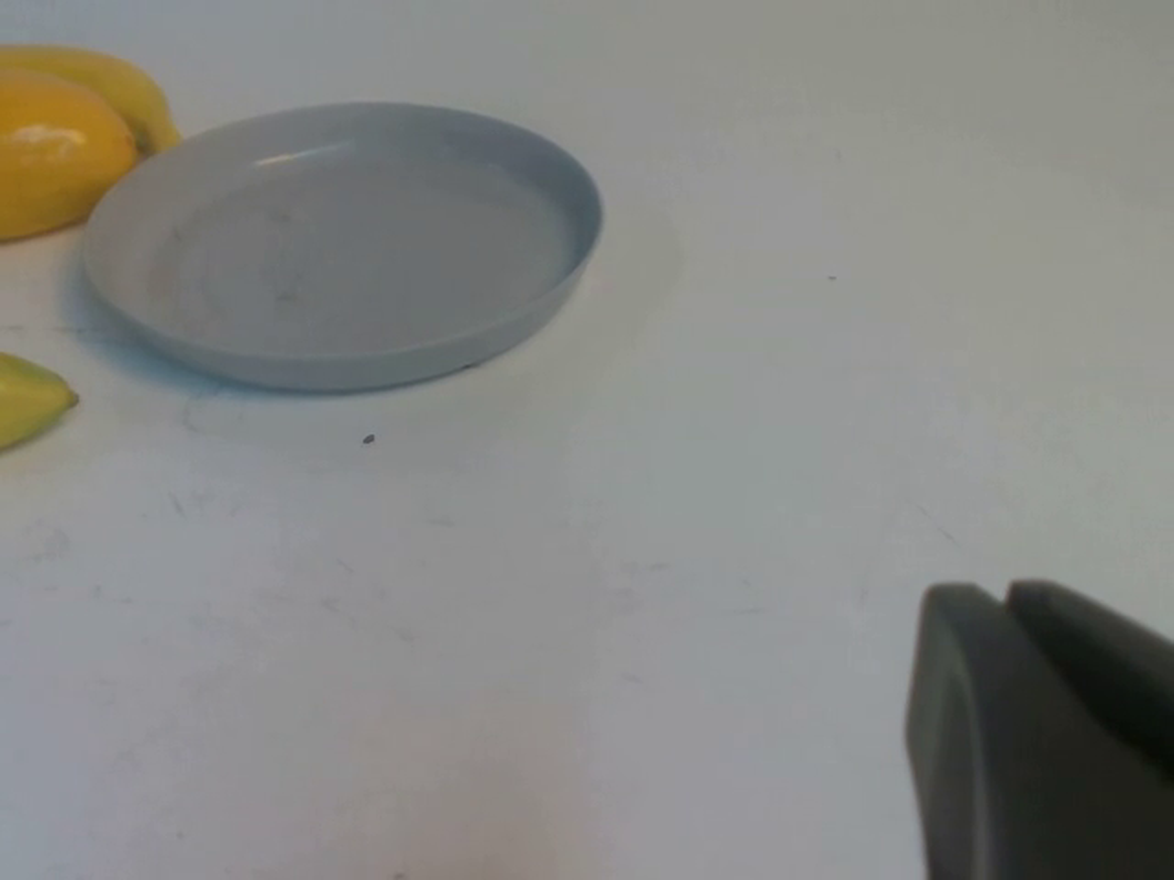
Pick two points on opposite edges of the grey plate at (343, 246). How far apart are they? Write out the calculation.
Physical size ≈ 18.7 cm
Edges: (85, 247), (591, 247)
Apparent size = 591 - 85 = 506 px
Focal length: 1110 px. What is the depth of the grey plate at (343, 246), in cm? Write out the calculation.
Distance from the camera = focal length · physical size / apparent size = 1110 · 18.7 / 506 = 41.0 cm
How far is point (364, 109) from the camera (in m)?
0.499
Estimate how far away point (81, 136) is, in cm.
43.6
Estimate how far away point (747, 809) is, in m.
0.263
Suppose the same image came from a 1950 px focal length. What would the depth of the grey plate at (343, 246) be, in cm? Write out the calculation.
Distance from the camera = focal length · physical size / apparent size = 1950 · 18.7 / 506 = 72.1 cm
